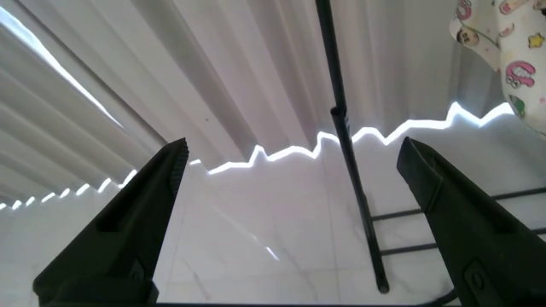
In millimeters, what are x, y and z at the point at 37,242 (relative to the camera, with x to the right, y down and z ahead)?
(-1420, 538, 1665)

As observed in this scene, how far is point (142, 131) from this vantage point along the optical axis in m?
1.471

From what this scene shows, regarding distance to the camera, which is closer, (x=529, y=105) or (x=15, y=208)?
(x=529, y=105)

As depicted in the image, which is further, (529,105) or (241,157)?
(241,157)

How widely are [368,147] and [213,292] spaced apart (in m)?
0.966

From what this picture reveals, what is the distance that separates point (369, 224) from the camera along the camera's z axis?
1.028 meters

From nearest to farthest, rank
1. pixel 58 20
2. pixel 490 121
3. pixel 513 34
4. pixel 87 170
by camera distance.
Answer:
pixel 513 34 → pixel 58 20 → pixel 490 121 → pixel 87 170

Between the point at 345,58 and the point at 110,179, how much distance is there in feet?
5.203

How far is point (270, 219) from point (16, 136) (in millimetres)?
1383

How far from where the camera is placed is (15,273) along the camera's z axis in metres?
1.597

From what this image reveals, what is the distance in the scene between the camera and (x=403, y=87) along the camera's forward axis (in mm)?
1221

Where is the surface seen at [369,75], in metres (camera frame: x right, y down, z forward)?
(0.412, -0.329, 1.166)

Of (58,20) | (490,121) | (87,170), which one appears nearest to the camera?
(58,20)

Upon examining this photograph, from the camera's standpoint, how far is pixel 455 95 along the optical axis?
1238mm

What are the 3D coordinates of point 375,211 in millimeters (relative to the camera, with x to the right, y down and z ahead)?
(443, 247, 1184)

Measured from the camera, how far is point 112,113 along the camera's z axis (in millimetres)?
1370

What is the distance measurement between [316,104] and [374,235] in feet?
2.084

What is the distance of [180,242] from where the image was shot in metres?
1.398

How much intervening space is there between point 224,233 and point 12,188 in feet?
4.891

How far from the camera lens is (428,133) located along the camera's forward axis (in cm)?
129.1

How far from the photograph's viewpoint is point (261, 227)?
130.7 cm

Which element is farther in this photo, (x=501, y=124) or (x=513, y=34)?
(x=501, y=124)

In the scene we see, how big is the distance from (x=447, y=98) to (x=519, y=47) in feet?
2.577
